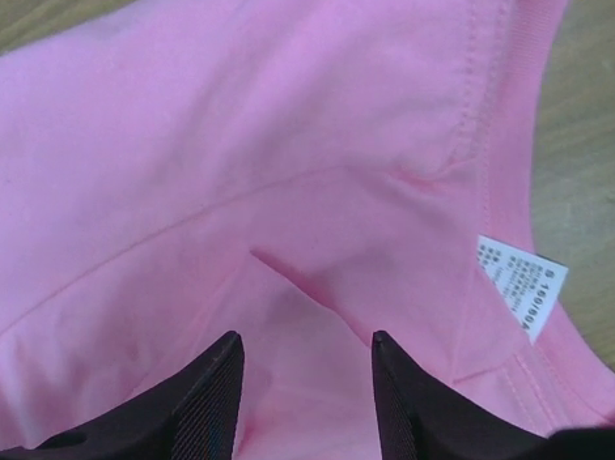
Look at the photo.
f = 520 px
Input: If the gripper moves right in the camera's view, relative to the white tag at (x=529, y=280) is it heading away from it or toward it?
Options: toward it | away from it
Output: toward it
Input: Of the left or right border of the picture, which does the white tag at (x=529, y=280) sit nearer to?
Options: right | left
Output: right
